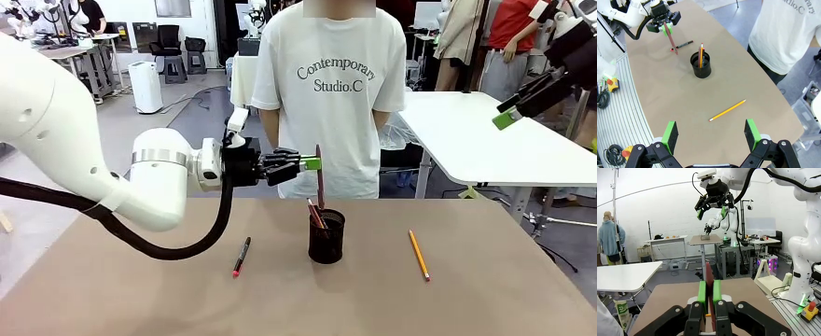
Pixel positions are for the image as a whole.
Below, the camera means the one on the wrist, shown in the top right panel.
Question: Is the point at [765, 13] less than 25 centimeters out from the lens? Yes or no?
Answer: No.

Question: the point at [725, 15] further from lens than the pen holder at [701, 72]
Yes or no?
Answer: Yes.

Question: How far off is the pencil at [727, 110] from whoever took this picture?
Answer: 0.519 meters.

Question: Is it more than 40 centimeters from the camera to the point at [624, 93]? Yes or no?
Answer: Yes.

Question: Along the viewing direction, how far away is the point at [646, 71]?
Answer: 0.630 meters.

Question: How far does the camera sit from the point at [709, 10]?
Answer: 2.174 meters.

